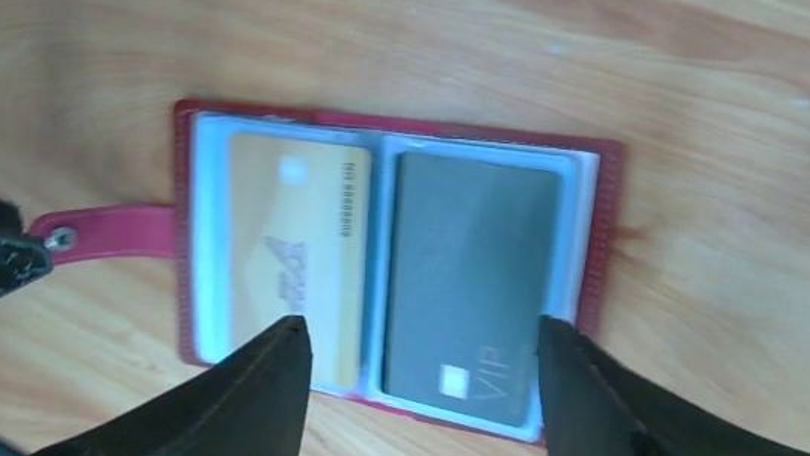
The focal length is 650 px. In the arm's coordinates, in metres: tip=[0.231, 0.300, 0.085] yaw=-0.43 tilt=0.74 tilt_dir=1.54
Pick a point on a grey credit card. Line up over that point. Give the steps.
Grey credit card: pixel (474, 207)
Going straight down, the gripper lands at: (472, 272)
Gap right in the picture: about 0.000 m
Gap up in the picture: about 0.021 m
Picture right, in the arm's axes = (cos(yaw), sin(yaw)) = (cos(-0.43), sin(-0.43)) = (0.909, -0.417)
Picture up, in the arm's axes = (-sin(yaw), cos(yaw)) = (0.417, 0.909)
Move = gap right * picture right + gap up * picture up = 0.000 * (0.909, -0.417) + 0.021 * (0.417, 0.909) = (0.009, 0.019) m
Target = tip + move = (0.231, 0.300) + (0.009, 0.019) = (0.240, 0.319) m
Distance to move = sqrt(0.009^2 + 0.019^2) = 0.021 m
Lined up before moving (within 0.02 m)? 0.021 >= 0.02, so no
